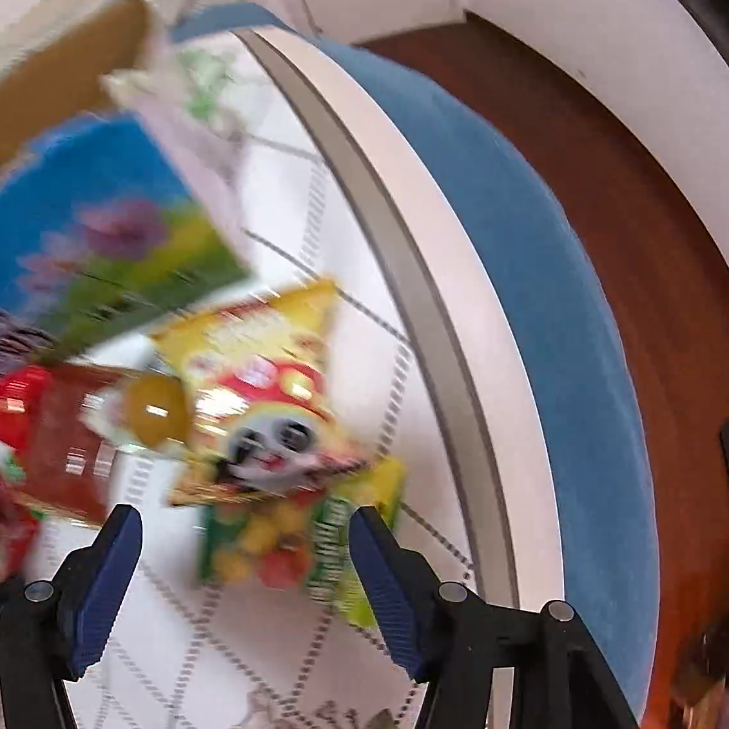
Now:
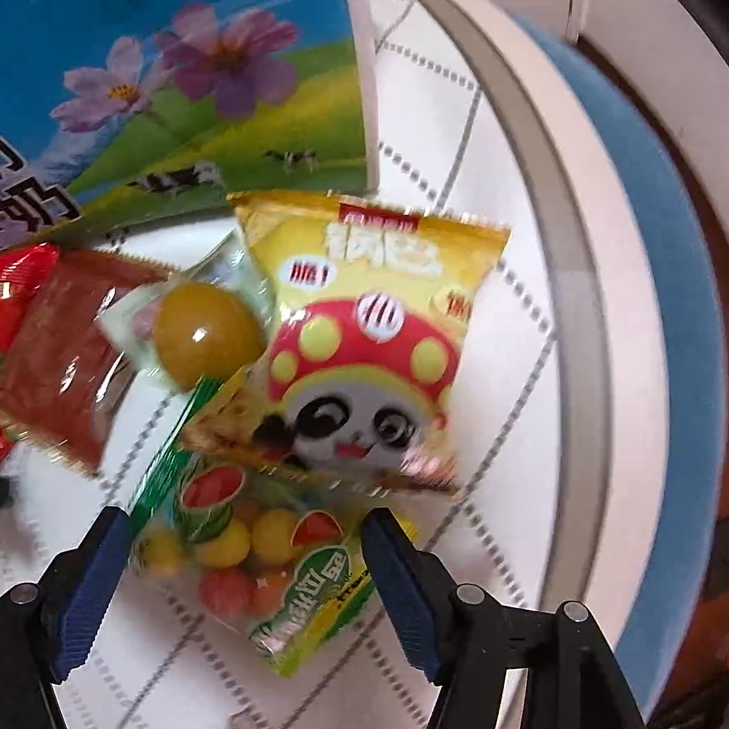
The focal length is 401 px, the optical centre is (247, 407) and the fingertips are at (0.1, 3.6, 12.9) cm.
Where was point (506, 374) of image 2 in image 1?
[376, 375]
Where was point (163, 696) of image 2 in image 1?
[195, 691]
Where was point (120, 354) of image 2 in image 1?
[107, 437]
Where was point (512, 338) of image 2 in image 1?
[372, 347]
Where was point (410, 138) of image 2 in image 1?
[272, 217]
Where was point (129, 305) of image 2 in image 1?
[105, 401]
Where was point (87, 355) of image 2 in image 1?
[84, 442]
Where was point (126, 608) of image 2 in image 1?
[149, 619]
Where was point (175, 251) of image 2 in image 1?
[130, 351]
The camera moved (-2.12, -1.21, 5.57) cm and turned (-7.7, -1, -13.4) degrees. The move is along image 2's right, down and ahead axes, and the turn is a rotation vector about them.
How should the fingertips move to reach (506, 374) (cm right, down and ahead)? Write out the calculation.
Match in image 1: (376, 375)
Lens distortion: too large to triangulate
Depth by eye ~ 11.2 cm
Right of the camera ~ 8.6 cm
Down from the camera ~ -1.1 cm
Offset = (right, down, depth) - fingertips = (8.6, -1.1, 11.2) - (0.1, 3.6, 12.9) = (8.5, -4.7, -1.7) cm
Between the fingers? no
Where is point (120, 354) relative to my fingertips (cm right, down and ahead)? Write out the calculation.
Match in image 1: (107, 437)
Lens distortion: too large to triangulate
Depth by eye ~ 16.2 cm
Right of the camera ~ -5.4 cm
Down from the camera ~ -2.2 cm
Offset = (right, down, depth) - fingertips = (-5.4, -2.2, 16.2) - (0.1, 3.6, 12.9) = (-5.5, -5.8, 3.3) cm
Between the fingers? no
